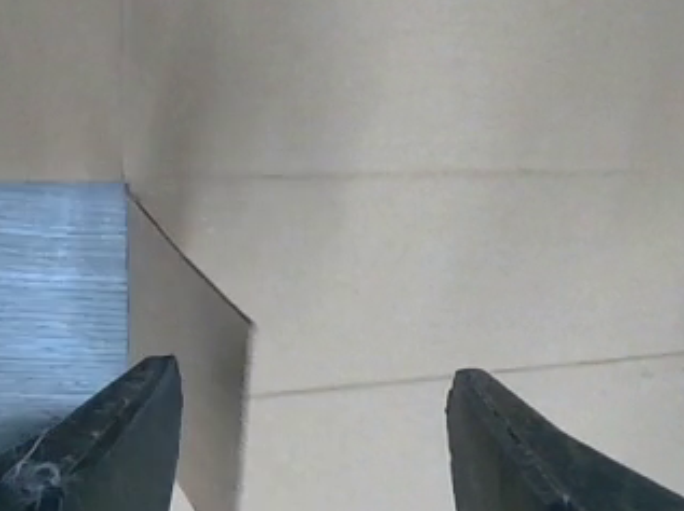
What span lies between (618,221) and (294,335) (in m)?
0.092

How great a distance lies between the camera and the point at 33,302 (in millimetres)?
187

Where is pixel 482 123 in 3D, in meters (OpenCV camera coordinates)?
(0.033, -0.031, 0.203)

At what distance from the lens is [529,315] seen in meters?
0.235

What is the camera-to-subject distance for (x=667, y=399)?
271mm

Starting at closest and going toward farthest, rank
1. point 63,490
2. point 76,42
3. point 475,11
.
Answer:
1. point 63,490
2. point 76,42
3. point 475,11

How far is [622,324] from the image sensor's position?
249 millimetres

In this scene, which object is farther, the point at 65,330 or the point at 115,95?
the point at 65,330

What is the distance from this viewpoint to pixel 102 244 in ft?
0.611

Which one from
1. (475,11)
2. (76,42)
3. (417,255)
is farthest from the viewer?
(417,255)

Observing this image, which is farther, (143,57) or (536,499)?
(143,57)

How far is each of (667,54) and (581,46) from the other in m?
0.025

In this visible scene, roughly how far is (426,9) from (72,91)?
0.252 feet

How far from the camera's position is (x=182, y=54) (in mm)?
173

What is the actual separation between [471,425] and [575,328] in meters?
0.129

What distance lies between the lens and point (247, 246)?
0.198 m

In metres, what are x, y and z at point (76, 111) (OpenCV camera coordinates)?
(-0.054, -0.029, 0.171)

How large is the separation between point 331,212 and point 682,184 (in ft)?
0.328

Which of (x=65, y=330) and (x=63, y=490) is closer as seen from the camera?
(x=63, y=490)

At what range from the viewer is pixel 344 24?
0.180 meters

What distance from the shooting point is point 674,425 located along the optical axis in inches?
10.98

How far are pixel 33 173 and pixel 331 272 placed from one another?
0.241ft

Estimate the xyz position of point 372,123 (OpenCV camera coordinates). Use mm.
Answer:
(7, -30, 193)
